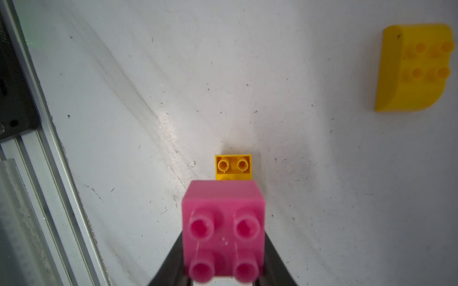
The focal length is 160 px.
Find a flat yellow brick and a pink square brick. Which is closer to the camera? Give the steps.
Flat yellow brick: at (233, 166), depth ~ 13.8 cm
Pink square brick: at (223, 230), depth ~ 6.3 cm
Depths: 6.3 < 13.8
Answer: pink square brick
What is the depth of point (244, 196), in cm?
6.5
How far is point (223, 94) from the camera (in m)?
0.151
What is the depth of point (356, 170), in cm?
14.6
